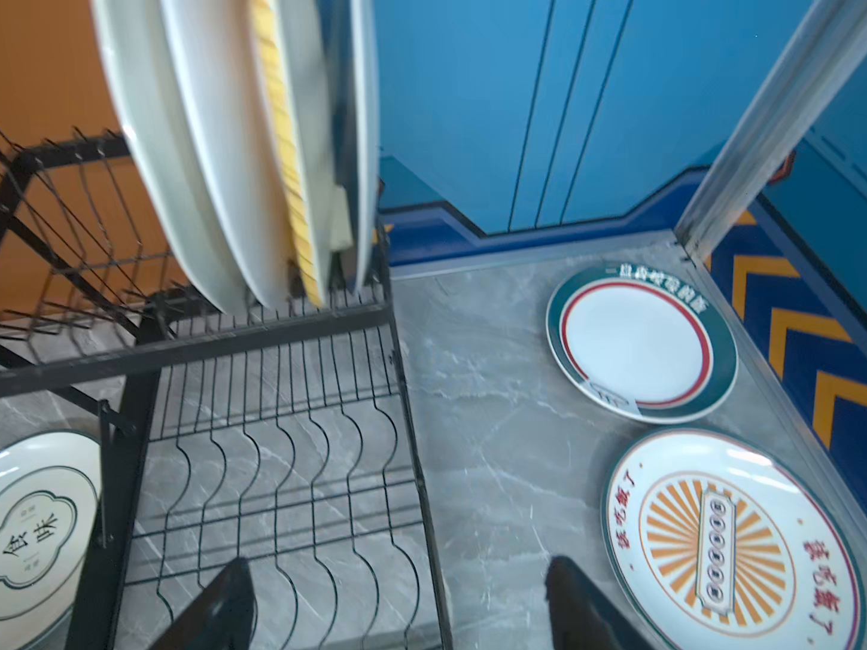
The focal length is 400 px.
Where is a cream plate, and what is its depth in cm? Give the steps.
Position in the image: (730, 557)
Endpoints: (659, 631), (810, 494)
Span in the image = sqrt((810 - 659)^2 + (631 - 494)^2) = 204 px
Actual span: about 18.8 cm
Depth = focal length * actual span / span in the image = 400 * 18.8 / 204 = 36.9 cm
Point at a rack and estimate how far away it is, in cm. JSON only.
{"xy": [259, 446], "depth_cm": 44.3}
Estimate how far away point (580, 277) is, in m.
0.509
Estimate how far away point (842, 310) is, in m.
0.418
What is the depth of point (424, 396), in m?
0.463
